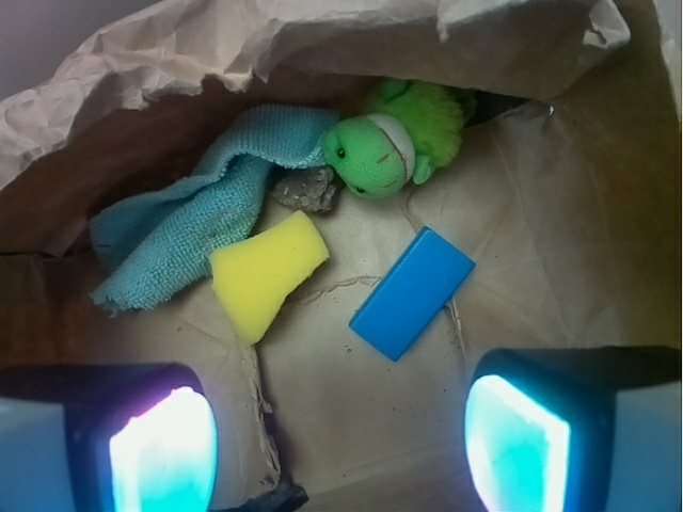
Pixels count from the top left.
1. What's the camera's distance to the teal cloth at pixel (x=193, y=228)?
161 mm
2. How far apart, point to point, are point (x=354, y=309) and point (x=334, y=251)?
33 mm
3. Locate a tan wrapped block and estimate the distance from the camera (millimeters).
Not in frame
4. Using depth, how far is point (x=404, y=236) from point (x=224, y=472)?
157 mm
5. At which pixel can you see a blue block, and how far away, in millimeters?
(x=413, y=293), 170 mm
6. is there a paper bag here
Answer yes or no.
Yes
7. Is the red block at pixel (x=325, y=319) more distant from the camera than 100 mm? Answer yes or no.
Not in frame
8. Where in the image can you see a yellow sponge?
(x=265, y=270)
